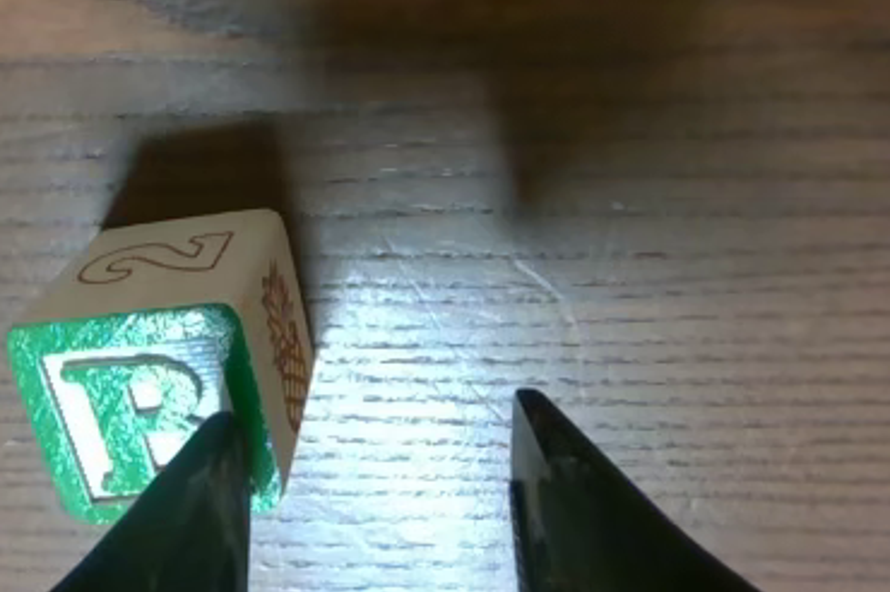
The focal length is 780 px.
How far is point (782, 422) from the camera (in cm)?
12.1
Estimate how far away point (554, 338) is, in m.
0.12
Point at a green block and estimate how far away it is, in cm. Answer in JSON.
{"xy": [126, 376], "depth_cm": 9.4}
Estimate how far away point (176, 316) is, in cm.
9.2
